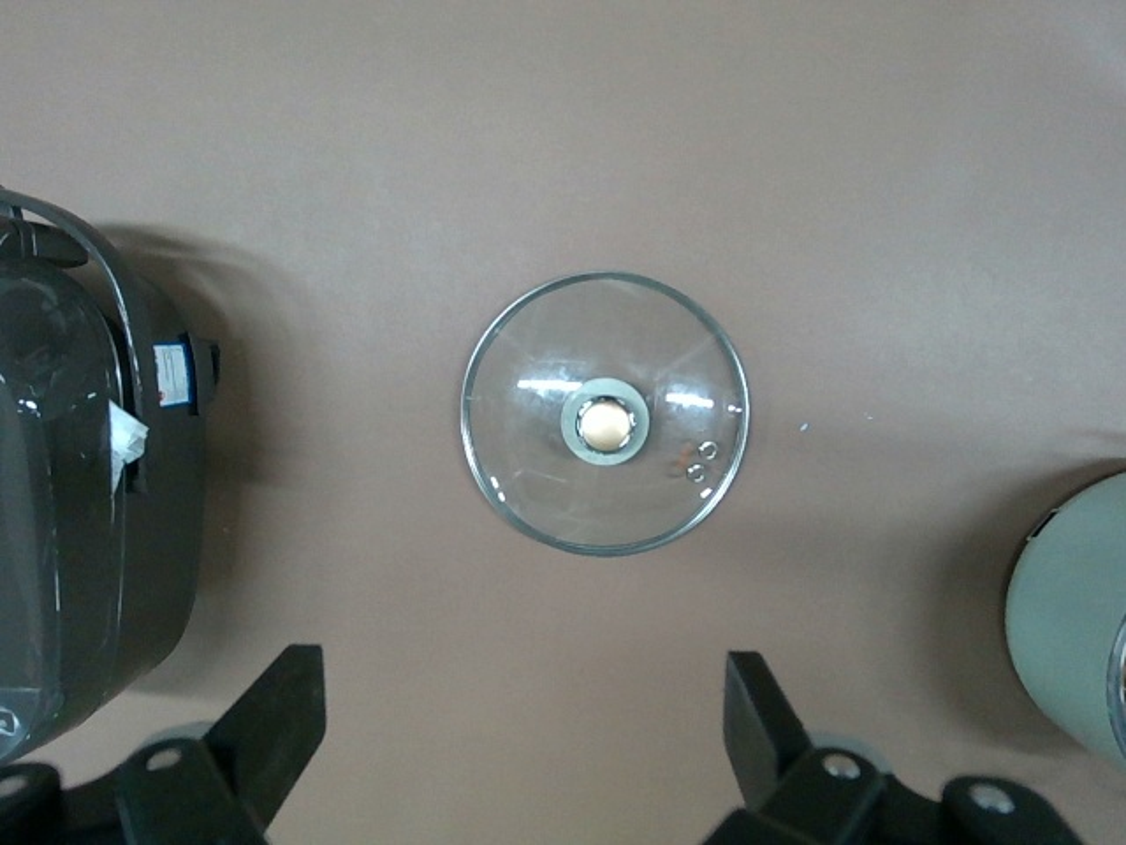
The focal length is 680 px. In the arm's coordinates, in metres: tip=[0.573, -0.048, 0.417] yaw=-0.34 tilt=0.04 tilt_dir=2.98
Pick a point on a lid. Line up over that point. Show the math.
Lid: at (607, 400)
Where the gripper would land: (578, 455)
Error right in the picture ≈ 0.026 m
Error up in the picture ≈ 0.049 m
Picture right, in the arm's axes = (cos(yaw), sin(yaw)) = (cos(-0.34), sin(-0.34)) = (0.943, -0.333)
Picture up, in the arm's axes = (-sin(yaw), cos(yaw)) = (0.333, 0.943)
Move = error right * picture right + error up * picture up = 0.026 * (0.943, -0.333) + 0.049 * (0.333, 0.943) = (0.041, 0.038) m
Goal = tip + move = (0.573, -0.048) + (0.041, 0.038) = (0.614, -0.010) m
Distance to move = sqrt(0.041^2 + 0.038^2) = 0.056 m
Lined up already (within 0.02 m)? 0.056 >= 0.02, so no
